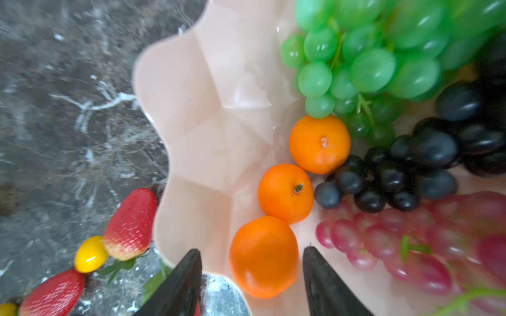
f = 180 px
Forward gap along the tool axis between gripper tips and the strawberry at pixel (129, 231)?
1.9 inches.
Does the end effector have to travel left to line up with the shallow pale pink fruit bowl at pixel (222, 103)? (yes/no)
Yes.
Is the gripper going to be short of the small yellow fruit at pixel (92, 255) even after moving 1 inch in the direction it points? (yes/no)
Yes.
Estimate the distance between the camera and the orange at pixel (264, 248).
4.0 inches.
Does the small yellow fruit at pixel (92, 255) appear on the left or right relative to the tool tip?
Left.
Tell me whether the jaws would still fall short of the shallow pale pink fruit bowl at pixel (222, 103) once pushed 5 inches along their axis. (yes/no)
No.
Going by the picture from the wrist, should the gripper shift up or shift down to point at the shallow pale pink fruit bowl at pixel (222, 103)?
Up.
